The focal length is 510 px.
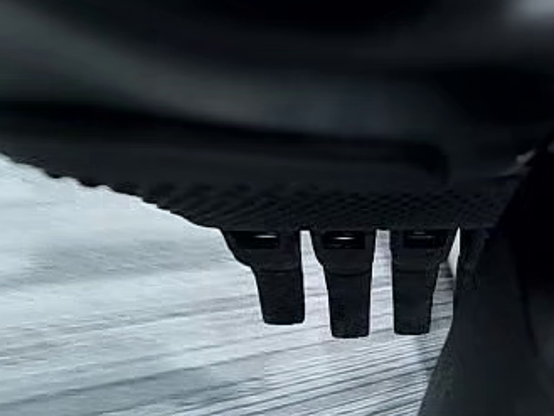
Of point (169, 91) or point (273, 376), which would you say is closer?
point (169, 91)

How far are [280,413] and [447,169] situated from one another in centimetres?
51.2

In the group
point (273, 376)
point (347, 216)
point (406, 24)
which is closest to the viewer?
point (406, 24)

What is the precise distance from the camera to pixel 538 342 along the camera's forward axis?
5.5 centimetres

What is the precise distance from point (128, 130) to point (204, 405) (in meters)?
0.51

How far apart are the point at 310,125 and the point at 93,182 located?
0.110 feet

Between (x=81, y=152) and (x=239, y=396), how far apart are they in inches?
19.89

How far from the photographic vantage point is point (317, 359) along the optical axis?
21.91 inches

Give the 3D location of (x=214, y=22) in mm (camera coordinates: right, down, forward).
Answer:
(-6, -18, 57)

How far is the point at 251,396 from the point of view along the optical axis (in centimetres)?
53.3

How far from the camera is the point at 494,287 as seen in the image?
6.4 cm

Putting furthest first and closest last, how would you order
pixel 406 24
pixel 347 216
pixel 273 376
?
pixel 273 376 → pixel 347 216 → pixel 406 24

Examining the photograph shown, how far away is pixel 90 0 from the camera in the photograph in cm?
5.8

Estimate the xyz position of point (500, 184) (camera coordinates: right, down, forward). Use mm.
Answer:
(31, -4, 68)

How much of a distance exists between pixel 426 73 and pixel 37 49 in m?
0.04

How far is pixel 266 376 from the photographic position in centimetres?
54.3

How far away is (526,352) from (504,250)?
14 millimetres

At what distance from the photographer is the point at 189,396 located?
526 millimetres

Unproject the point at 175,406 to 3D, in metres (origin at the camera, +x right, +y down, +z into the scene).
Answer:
(-0.099, 0.197, 0.519)

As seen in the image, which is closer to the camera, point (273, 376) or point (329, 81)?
point (329, 81)

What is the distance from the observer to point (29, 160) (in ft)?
0.24

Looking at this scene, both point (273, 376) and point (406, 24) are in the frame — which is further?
point (273, 376)

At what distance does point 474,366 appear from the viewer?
0.07 m
